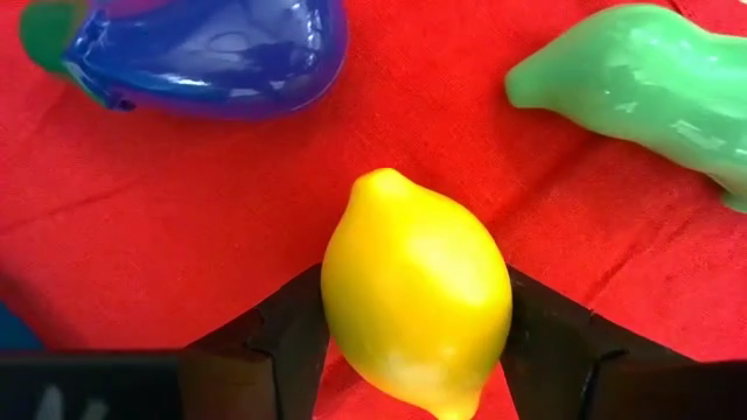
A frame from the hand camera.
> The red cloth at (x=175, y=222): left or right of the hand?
Left.
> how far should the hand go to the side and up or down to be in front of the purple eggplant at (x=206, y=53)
Left: 4.5 cm; up: 6.0 cm.
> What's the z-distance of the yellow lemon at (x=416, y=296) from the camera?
7.6 cm.
